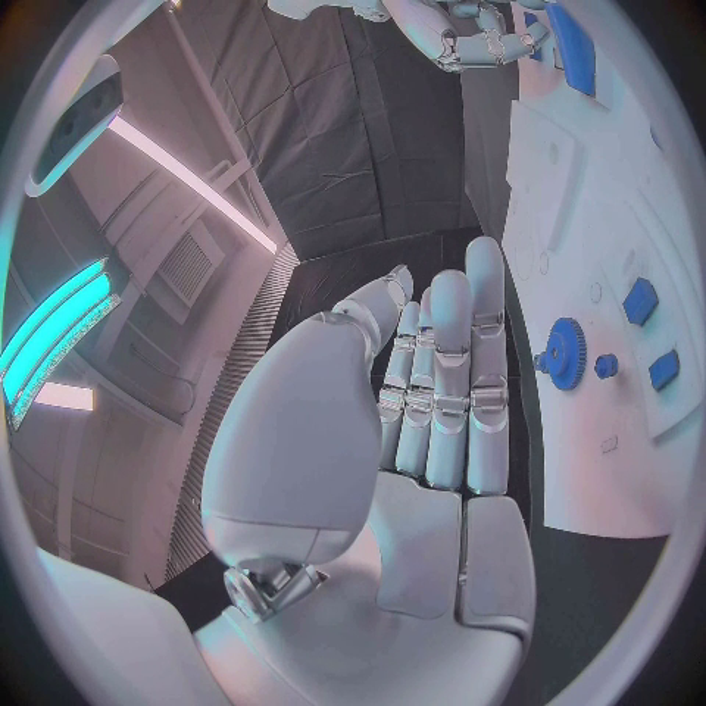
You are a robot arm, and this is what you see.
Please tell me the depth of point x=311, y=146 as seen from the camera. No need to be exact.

84 cm.

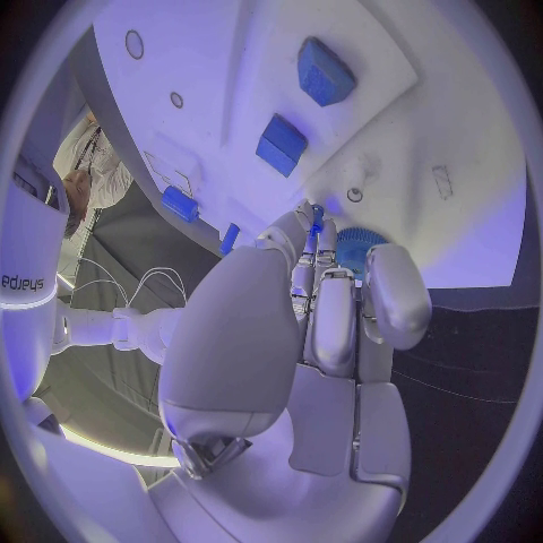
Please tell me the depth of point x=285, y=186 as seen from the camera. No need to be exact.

11 cm.

